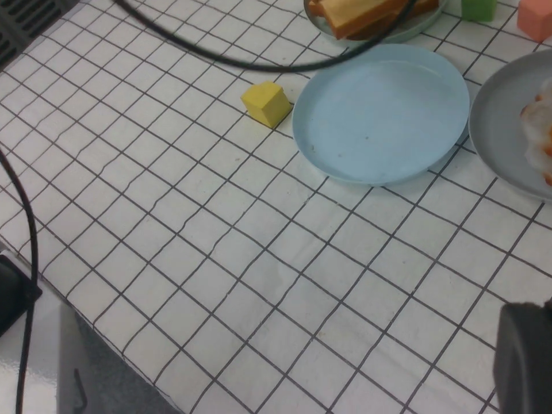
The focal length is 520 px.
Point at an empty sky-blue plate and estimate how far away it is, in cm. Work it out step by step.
Position in the image: (382, 114)
Endpoints: (301, 153), (464, 81)
Apparent size = √((464 - 301)² + (153 - 81)²) = 178 px
Real size ≈ 18.4 cm
Distance from the camera = focal length · real size / apparent size = 520 · 18.4 / 178 = 53.8 cm
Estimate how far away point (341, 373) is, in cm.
43.3
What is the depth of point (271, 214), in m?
0.528
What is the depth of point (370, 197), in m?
0.513
